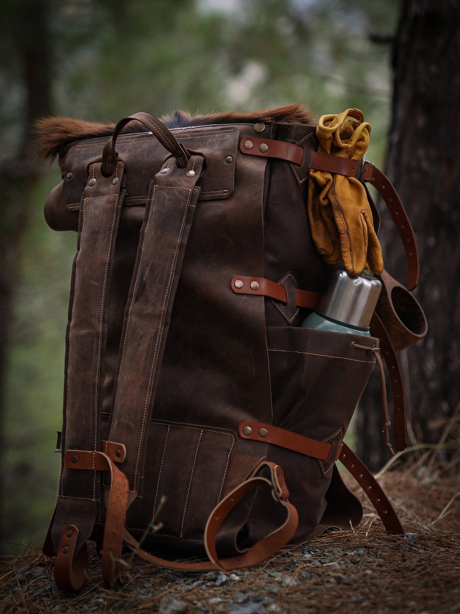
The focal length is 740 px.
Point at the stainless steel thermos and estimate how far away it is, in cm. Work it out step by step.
Pixel: (346, 304)
Edges: (305, 328), (378, 279)
Size in pixels = sqrt((378 - 305)**2 + (328 - 279)**2) = 88 px
Actual size ~ 10.7 cm
Distance from the camera = focal length * actual size / size in pixels = 740 * 10.7 / 88 = 90.0 cm
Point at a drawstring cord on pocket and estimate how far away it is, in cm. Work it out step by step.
Pixel: (382, 390)
Edges: (371, 347), (393, 453)
Size in pixels = sqrt((393 - 371)**2 + (453 - 347)**2) = 108 px
Actual size ~ 13.4 cm
Distance from the camera = focal length * actual size / size in pixels = 740 * 13.4 / 108 = 91.8 cm
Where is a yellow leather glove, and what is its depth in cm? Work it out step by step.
Pixel: (343, 198)
Edges: (337, 115), (348, 272)
Size in pixels = sqrt((348 - 337)**2 + (272 - 115)**2) = 157 px
Actual size ~ 19.3 cm
Distance from the camera = focal length * actual size / size in pixels = 740 * 19.3 / 157 = 91.0 cm
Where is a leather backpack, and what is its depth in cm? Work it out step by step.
Pixel: (207, 344)
Edges: (207, 116), (207, 569)
Size in pixels = 569 - 116 = 453 px
Actual size ~ 55.0 cm
Distance from the camera = focal length * actual size / size in pixels = 740 * 55.0 / 453 = 89.8 cm
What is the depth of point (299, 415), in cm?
89.9
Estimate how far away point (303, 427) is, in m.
0.896
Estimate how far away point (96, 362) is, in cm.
90.6
